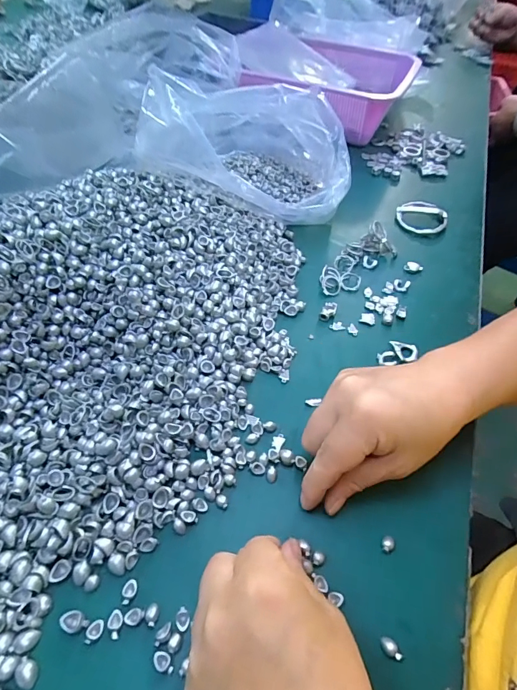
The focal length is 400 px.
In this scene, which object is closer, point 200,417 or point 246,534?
point 246,534

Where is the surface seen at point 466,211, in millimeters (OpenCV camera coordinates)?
(254, -163, 485)

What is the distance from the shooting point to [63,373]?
0.310 meters

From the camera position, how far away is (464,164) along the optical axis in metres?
0.566

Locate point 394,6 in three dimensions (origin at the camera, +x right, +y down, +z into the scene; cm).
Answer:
(25.5, -63.2, 74.2)

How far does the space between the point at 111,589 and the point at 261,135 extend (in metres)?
0.534

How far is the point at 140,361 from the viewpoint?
325mm

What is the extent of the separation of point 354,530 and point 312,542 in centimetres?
2.9

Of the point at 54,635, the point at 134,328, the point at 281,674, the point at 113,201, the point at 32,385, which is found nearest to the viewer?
the point at 281,674

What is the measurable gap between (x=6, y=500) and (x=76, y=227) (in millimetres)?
226

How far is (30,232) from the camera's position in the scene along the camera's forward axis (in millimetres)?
340

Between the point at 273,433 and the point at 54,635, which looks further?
the point at 273,433

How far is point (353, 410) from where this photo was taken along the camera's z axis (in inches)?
9.07

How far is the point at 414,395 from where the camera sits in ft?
0.782

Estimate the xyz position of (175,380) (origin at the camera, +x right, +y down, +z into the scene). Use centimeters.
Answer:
(-6.5, 2.8, 31.2)

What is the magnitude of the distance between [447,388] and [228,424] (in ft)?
0.498

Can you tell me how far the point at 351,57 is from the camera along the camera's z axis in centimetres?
65.1

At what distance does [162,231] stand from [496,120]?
754 millimetres

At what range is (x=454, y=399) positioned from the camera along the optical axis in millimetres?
244

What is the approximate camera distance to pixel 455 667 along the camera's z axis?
0.695 feet

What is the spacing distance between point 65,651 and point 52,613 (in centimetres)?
2.1

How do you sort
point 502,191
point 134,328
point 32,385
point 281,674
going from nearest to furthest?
point 281,674 → point 32,385 → point 134,328 → point 502,191

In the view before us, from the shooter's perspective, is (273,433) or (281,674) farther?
(273,433)
